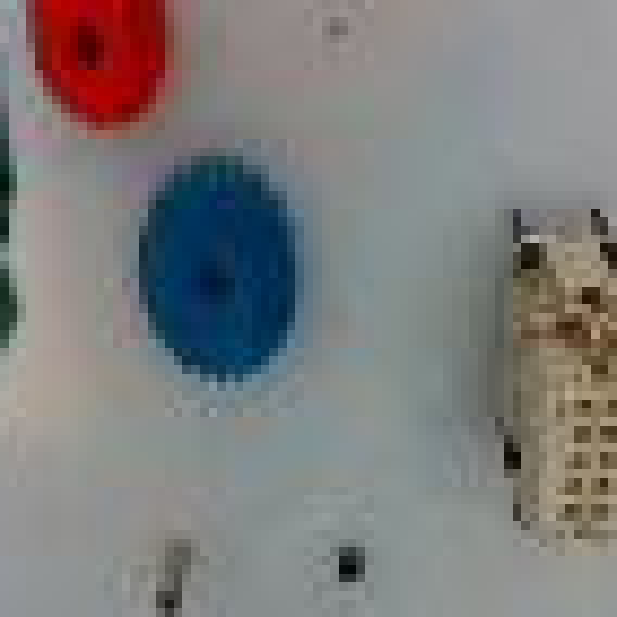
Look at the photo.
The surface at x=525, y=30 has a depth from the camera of 24 centimetres.
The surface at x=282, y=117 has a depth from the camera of 27 centimetres.
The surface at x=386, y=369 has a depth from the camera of 31 centimetres.
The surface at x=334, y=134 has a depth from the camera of 27 centimetres.
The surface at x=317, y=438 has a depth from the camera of 32 centimetres.
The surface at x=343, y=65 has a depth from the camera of 26 centimetres.
